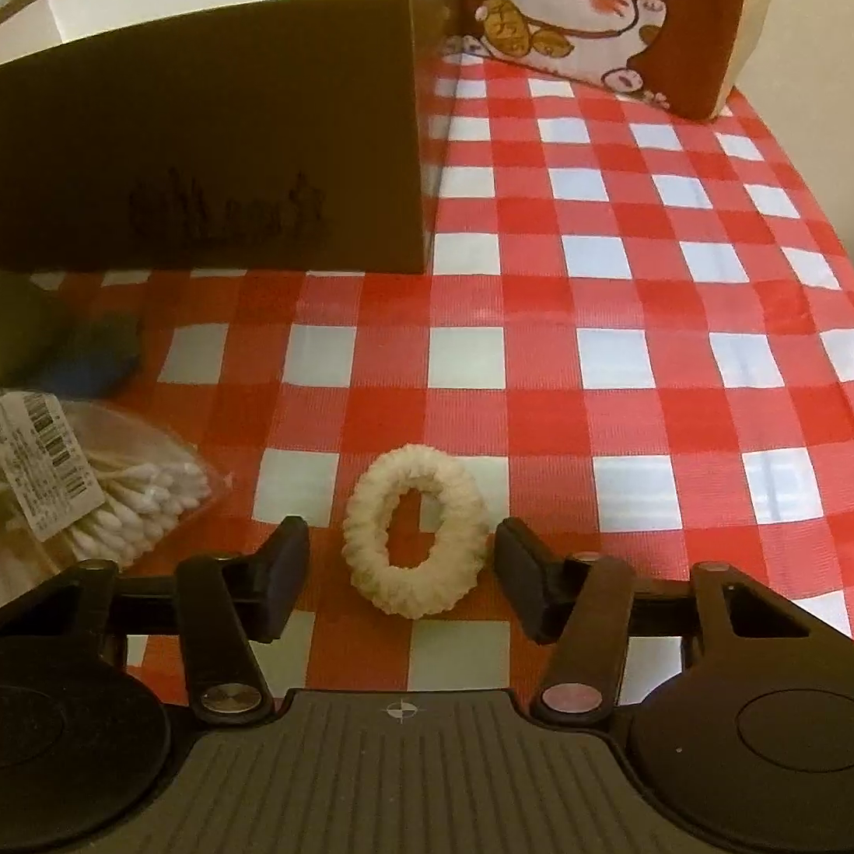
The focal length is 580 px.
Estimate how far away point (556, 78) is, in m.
0.34
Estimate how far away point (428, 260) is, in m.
0.24
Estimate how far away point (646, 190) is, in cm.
26.2
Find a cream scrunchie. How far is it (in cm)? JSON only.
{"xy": [412, 592], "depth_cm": 15.1}
